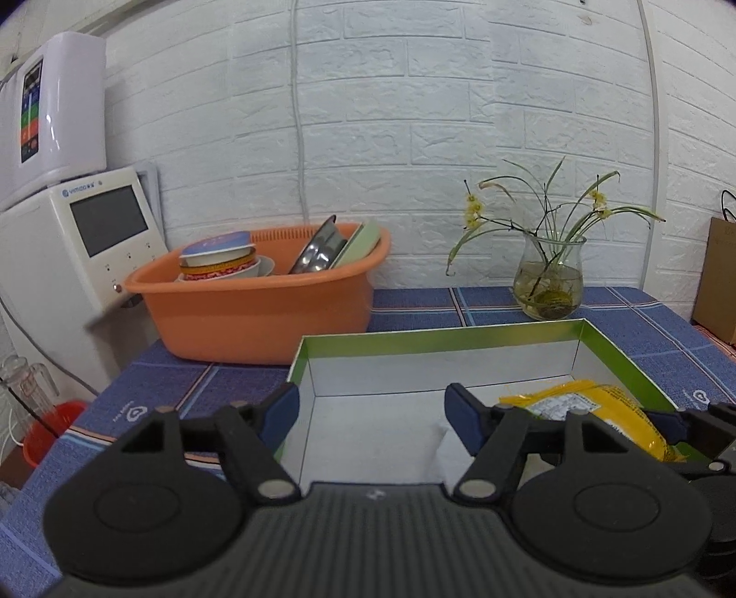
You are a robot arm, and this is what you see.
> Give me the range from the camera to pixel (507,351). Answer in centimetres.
Approximately 30.8 centimetres.
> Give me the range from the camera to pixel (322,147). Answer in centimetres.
Approximately 50.0 centimetres.
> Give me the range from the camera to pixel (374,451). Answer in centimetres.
Approximately 25.7 centimetres.
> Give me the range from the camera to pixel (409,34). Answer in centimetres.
Approximately 41.4 centimetres.
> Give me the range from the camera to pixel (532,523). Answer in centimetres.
Approximately 4.6 centimetres.
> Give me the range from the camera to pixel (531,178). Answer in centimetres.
Approximately 49.9 centimetres.
